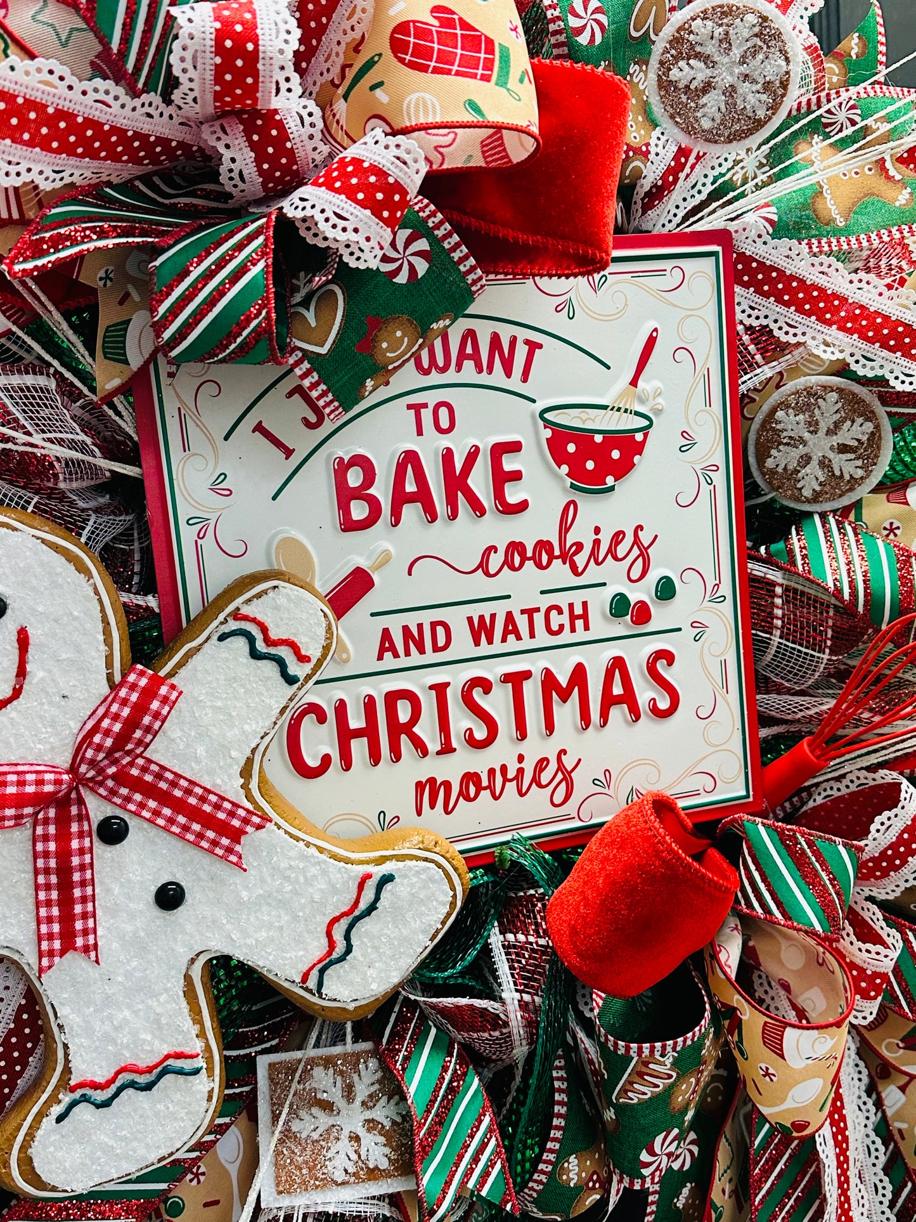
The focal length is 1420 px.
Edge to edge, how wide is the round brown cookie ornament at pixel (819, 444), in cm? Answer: Best guess: 6.3 cm.
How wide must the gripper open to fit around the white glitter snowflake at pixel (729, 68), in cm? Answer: Looks like 4.6 cm.
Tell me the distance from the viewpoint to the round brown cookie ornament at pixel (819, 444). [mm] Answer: Roughly 659 mm from the viewpoint.
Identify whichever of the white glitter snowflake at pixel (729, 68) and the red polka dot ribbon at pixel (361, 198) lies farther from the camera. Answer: The white glitter snowflake, by depth.
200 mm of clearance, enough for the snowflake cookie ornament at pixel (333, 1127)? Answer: Yes.
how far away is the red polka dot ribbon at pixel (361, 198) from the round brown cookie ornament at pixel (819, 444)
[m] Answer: roughly 0.258 m
